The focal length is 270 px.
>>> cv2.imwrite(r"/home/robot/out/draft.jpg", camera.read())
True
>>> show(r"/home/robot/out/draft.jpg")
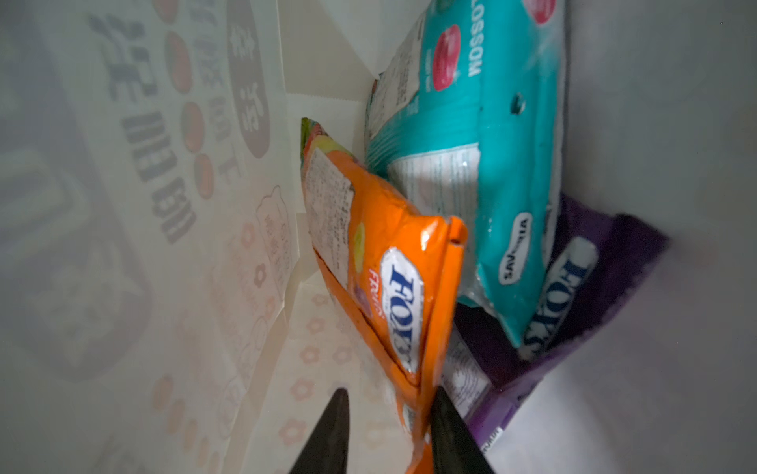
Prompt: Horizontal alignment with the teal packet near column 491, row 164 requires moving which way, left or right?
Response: Right.

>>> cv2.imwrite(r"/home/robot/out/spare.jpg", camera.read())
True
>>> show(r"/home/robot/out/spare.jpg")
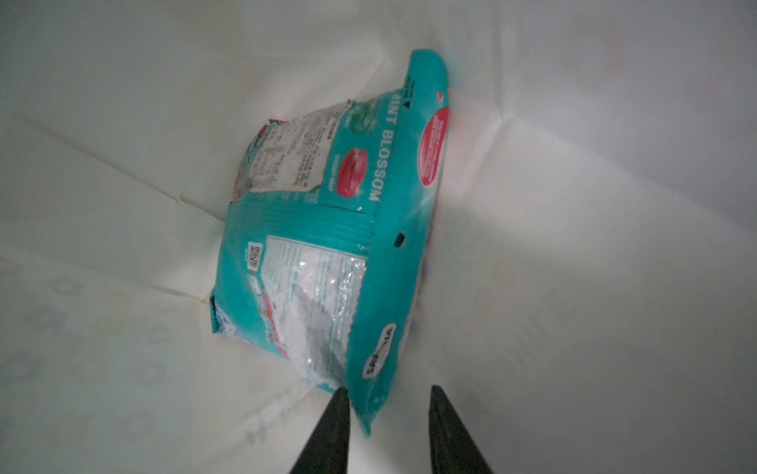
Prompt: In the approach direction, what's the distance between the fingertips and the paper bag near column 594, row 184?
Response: 1.8 inches.

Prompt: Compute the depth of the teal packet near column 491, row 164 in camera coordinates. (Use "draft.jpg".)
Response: 3.0 inches.

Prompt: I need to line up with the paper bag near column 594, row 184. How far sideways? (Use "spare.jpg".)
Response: 3.4 inches to the right.

